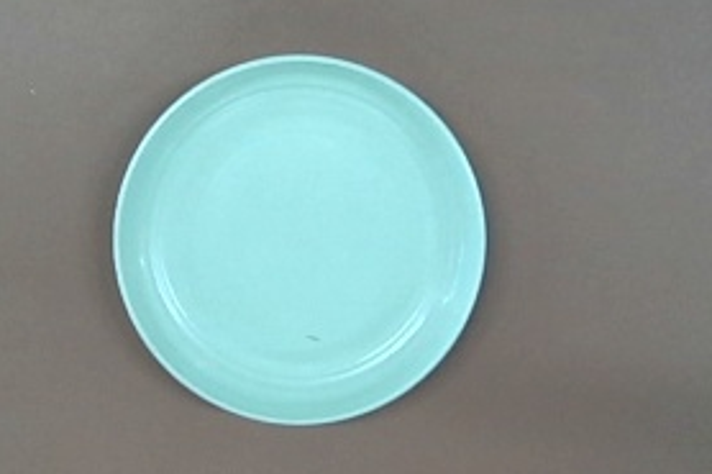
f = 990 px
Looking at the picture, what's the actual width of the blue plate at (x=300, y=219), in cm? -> 19.9
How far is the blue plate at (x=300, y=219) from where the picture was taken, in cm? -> 54.8
